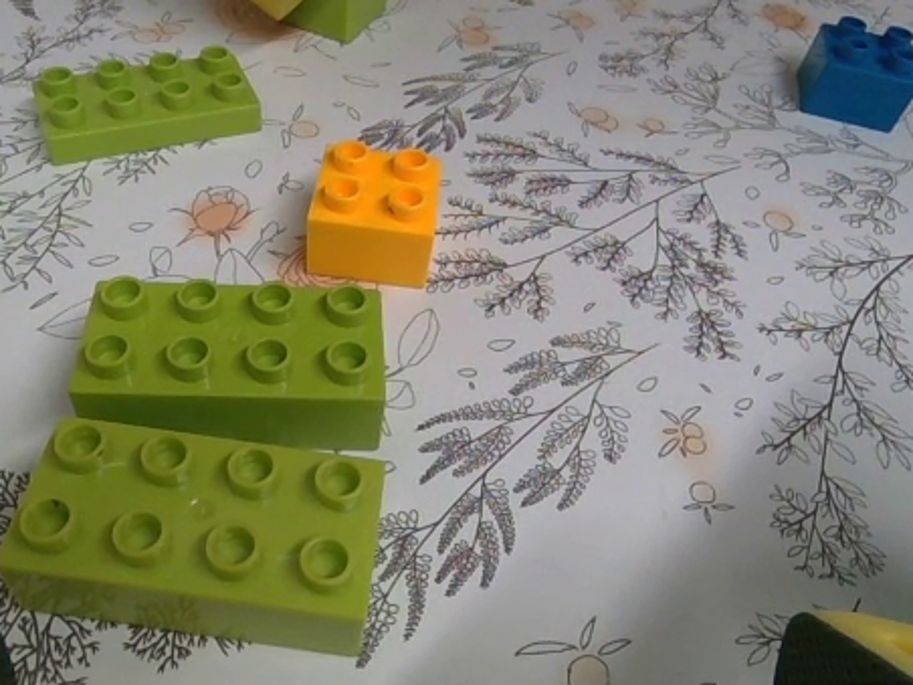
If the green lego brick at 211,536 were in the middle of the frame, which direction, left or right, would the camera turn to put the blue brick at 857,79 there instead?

Right

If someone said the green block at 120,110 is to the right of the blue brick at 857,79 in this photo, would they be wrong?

Yes

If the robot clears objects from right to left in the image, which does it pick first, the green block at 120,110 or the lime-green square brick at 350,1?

The lime-green square brick

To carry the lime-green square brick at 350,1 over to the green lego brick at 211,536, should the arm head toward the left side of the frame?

Yes

